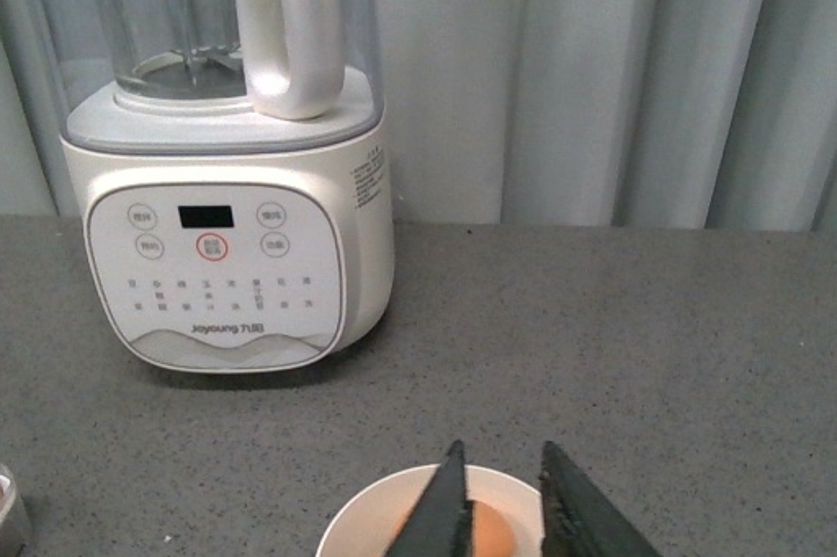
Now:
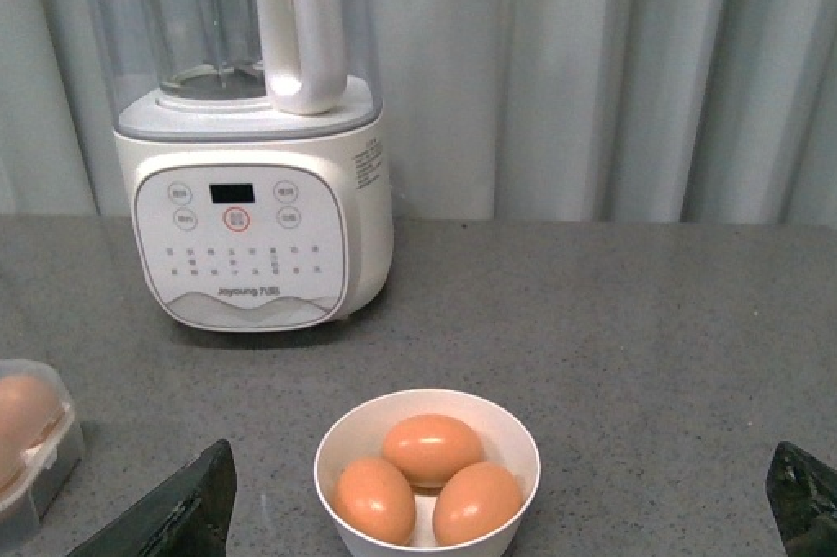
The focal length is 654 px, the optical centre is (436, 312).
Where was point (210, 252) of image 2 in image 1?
[180, 284]
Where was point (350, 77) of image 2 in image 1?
[348, 69]
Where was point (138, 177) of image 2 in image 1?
[91, 196]
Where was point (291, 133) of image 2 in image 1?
[278, 144]
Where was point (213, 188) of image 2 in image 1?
[183, 211]
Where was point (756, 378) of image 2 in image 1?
[813, 428]
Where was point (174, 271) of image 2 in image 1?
[138, 306]
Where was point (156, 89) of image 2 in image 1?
[112, 82]
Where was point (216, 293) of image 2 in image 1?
[189, 330]
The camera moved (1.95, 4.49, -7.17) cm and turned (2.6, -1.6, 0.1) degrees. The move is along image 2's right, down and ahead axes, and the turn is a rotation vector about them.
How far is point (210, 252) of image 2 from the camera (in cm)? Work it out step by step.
In image 1: (180, 284)
Lens distortion: small
With the camera's turn undone = (180, 284) rotated by (-2.6, 1.6, -0.1) degrees = (201, 314)
Shift in y = 314 − 252 = 62 px
Pixels from centre = 314 − 312 = 2 px
Depth = (focal length × move down − pixels from centre × move ahead) ÷ shift = (654 × 4.49 − 2 × (-7.17)) ÷ 62 = (2936.46 − (-14.34)) ÷ 62 = 2950.8 ÷ 62 = 47.6 cm
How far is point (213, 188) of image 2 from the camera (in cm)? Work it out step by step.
In image 1: (183, 211)
Lens distortion: small
With the camera's turn undone = (183, 211) rotated by (-2.6, 1.6, -0.1) degrees = (205, 242)
Shift in y = 242 − 188 = 54 px
Pixels from centre = 242 − 312 = -70 px
Depth = (focal length × move down − pixels from centre × move ahead) ÷ shift = (654 × 4.49 − (-70) × (-7.17)) ÷ 54 = (2936.46 − 501.9) ÷ 54 = 2434.56 ÷ 54 = 45.1 cm
